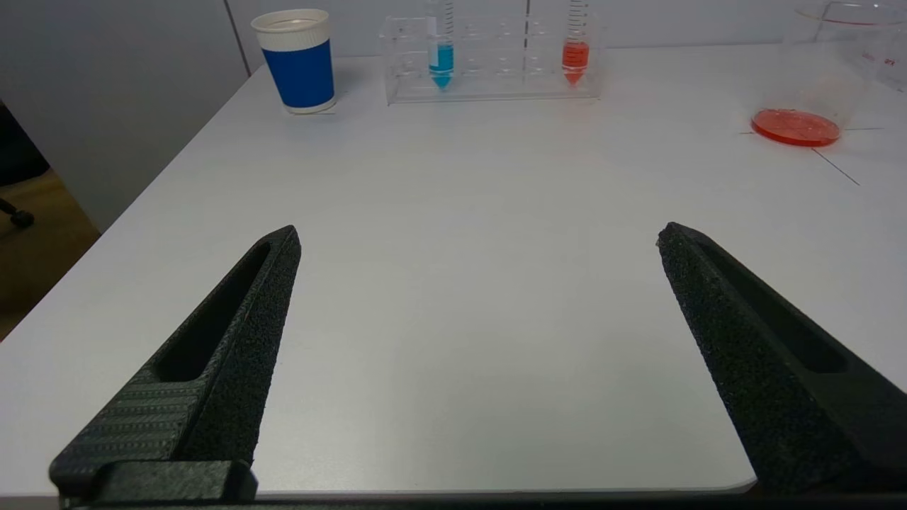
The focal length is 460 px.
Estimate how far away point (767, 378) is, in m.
0.079
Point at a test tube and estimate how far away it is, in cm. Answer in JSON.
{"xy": [436, 22], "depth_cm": 56.1}
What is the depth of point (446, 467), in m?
0.217
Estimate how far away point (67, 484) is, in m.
0.060
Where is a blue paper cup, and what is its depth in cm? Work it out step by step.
Pixel: (294, 32)
Edge pixels: (268, 64), (330, 58)
Apparent span = √((330 − 268)² + (64 − 58)²) = 62 px
Physical span ≈ 6.5 cm
Depth = focal length × physical span ÷ apparent span = 460 × 6.5 ÷ 62 = 48.2 cm
